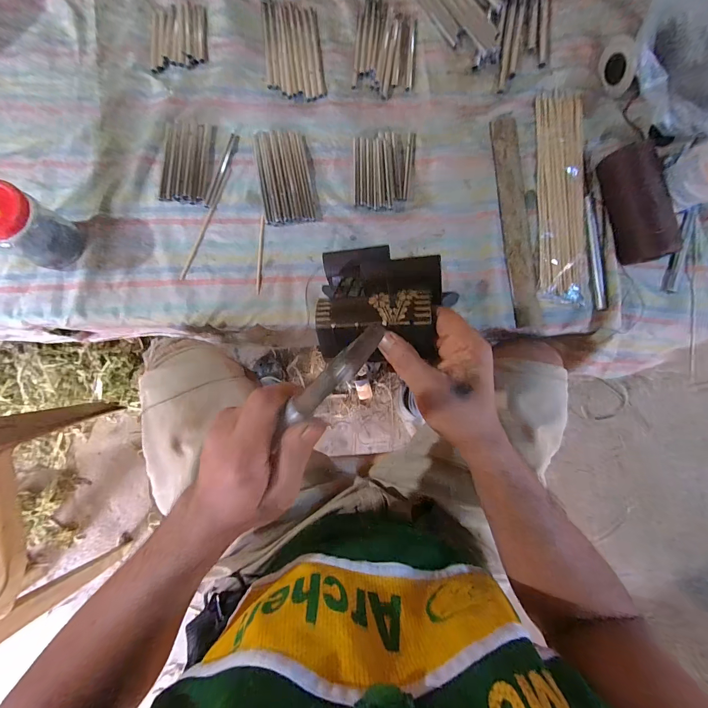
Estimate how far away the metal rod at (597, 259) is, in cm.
46.5
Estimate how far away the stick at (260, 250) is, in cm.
44.6
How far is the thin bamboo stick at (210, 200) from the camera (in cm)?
44.7
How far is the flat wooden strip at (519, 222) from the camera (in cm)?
46.7
